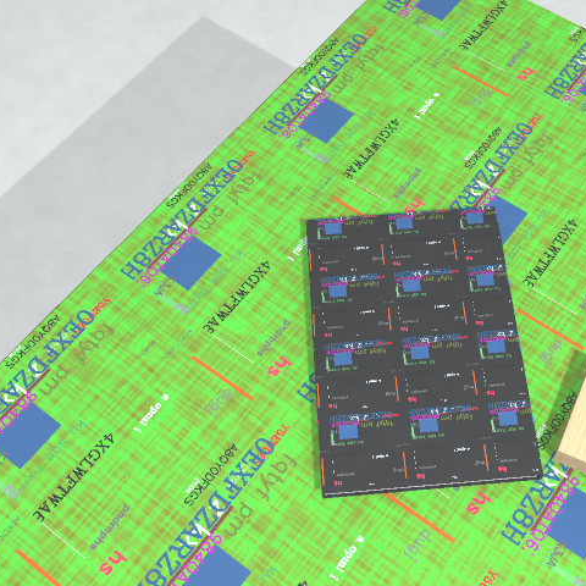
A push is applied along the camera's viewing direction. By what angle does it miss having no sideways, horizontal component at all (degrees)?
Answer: 29
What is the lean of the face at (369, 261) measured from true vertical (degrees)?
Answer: 90
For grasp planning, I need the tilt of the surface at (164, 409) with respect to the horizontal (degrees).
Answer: 0
